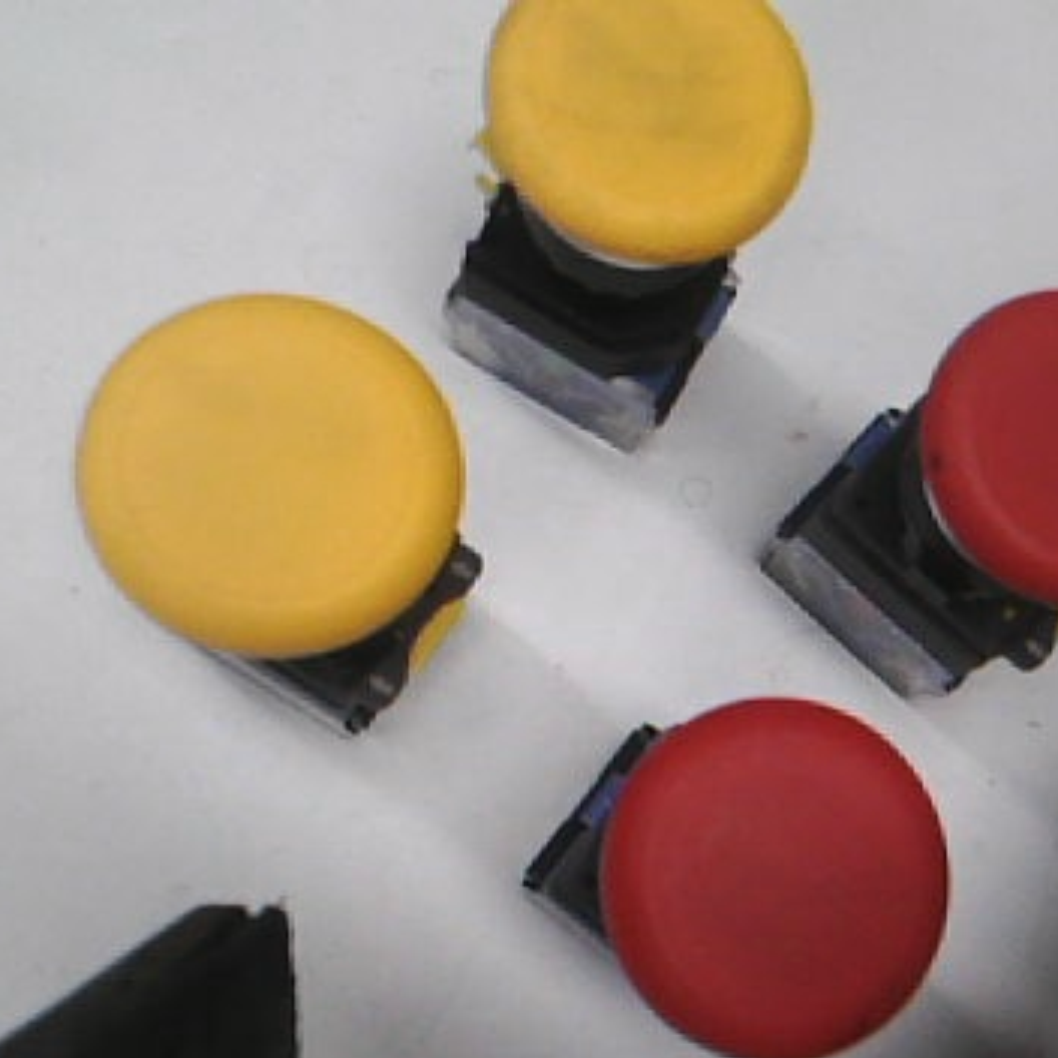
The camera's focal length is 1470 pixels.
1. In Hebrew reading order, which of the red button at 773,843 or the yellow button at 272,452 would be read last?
The yellow button
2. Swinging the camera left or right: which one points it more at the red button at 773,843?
Right
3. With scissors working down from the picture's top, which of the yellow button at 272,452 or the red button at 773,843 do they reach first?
The yellow button
